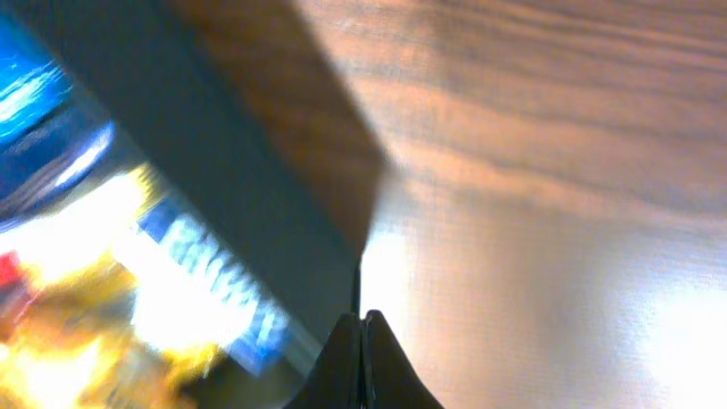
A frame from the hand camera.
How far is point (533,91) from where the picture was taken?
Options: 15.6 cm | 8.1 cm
15.6 cm
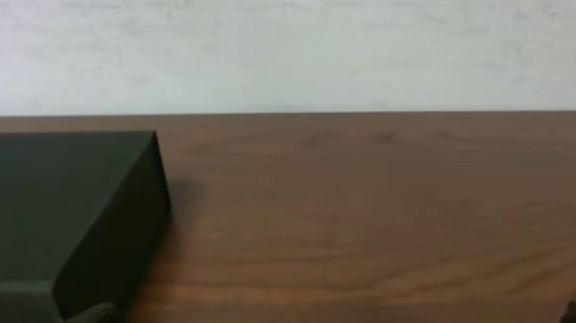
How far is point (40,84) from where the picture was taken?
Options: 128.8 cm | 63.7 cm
63.7 cm
